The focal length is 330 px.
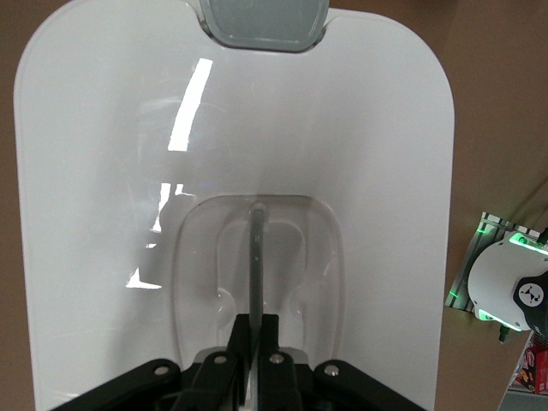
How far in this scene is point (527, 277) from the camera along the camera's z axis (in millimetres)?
544

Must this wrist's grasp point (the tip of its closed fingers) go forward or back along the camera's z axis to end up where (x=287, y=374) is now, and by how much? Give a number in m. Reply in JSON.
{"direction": "back", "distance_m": 0.058}

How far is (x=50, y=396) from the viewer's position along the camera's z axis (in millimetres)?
173

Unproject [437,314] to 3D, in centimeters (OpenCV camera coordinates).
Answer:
(9.5, 6.2, 19.4)

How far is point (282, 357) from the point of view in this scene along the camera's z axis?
4.67 inches

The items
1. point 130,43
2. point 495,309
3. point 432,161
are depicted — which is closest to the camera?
point 130,43

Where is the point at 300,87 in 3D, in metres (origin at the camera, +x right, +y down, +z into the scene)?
(0.012, -0.064, 0.176)

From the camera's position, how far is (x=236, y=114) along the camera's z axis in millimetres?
175

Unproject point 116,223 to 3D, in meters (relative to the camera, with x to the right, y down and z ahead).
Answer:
(-0.086, 0.008, 0.177)

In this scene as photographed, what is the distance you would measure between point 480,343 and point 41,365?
2.546 feet

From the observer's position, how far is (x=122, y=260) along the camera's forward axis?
180mm

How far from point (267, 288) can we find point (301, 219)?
0.142 ft

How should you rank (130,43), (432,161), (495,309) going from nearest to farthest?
1. (130,43)
2. (432,161)
3. (495,309)

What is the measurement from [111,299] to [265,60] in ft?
0.498

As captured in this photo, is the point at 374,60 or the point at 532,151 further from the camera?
the point at 532,151

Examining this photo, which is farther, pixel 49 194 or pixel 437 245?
pixel 437 245

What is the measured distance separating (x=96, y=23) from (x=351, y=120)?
0.135 metres

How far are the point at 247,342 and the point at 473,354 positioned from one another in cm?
73.5

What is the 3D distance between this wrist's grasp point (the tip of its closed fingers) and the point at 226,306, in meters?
0.030

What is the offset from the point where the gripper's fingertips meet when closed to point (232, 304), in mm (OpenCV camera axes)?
(-15, -9, 23)

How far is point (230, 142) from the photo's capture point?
0.584 ft

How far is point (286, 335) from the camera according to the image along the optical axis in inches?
7.42

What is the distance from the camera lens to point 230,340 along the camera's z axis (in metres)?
0.135

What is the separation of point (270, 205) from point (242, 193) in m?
0.016

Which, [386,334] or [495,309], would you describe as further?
[495,309]

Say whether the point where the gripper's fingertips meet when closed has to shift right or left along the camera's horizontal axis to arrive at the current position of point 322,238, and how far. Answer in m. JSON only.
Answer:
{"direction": "right", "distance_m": 0.036}

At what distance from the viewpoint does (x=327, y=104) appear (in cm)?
17.9
